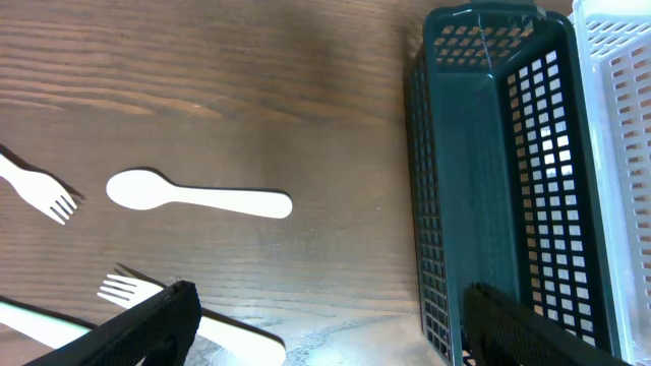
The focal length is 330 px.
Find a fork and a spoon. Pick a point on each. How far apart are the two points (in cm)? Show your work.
Fork: at (42, 193), depth ≈ 27.6 cm
Spoon: at (198, 196), depth ≈ 29.4 cm
Offset across the image ≈ 12.6 cm
Depth offset = 29.4 − 27.6 = 1.8 cm
Total distance = √(offset across the image² + depth offset²) = √(12.6² + 1.8²) = 12.7 cm
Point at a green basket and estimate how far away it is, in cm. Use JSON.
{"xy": [437, 203], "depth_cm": 23.6}
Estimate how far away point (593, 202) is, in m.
0.25
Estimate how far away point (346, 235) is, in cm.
30.9
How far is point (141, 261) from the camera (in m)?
0.28
